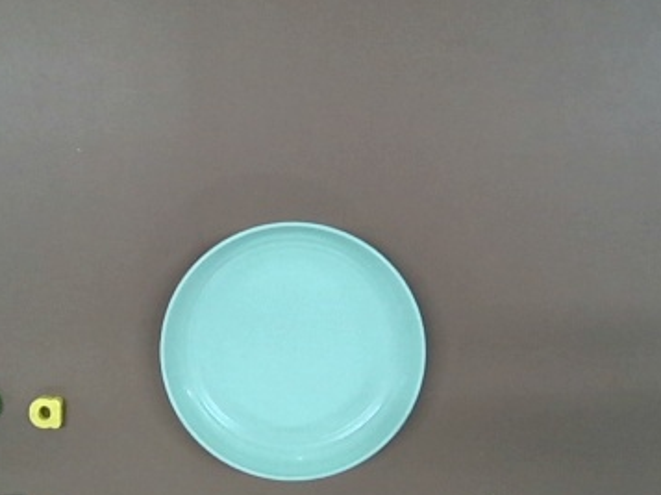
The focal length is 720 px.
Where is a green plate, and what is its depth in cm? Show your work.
Location: (295, 351)
Edges: (160, 352), (426, 352)
Size in pixels = 426 − 160 = 266 px
True size ≈ 20.0 cm
Depth = focal length × true size ÷ size in pixels = 720 × 20.0 ÷ 266 = 54.1 cm
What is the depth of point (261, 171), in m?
0.545
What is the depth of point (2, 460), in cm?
57.8
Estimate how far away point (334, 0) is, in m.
0.528
